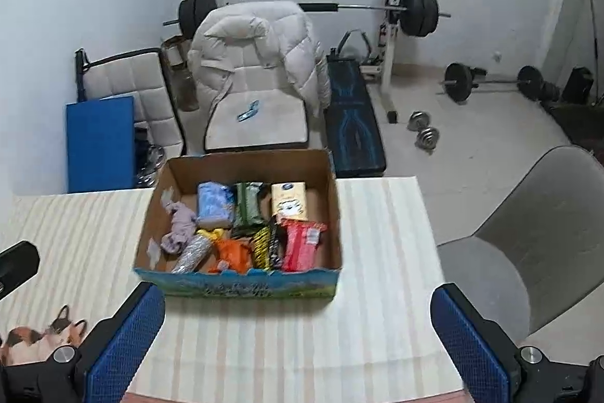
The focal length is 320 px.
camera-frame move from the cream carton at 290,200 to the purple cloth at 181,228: 202 mm left, 51 mm down and 20 mm back
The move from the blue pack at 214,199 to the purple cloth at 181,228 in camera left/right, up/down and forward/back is 56 mm left, 52 mm down and 43 mm back.
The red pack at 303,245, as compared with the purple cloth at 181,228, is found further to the right in the image.
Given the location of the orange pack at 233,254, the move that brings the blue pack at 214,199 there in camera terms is 52 mm right, 90 mm down and 80 mm back.
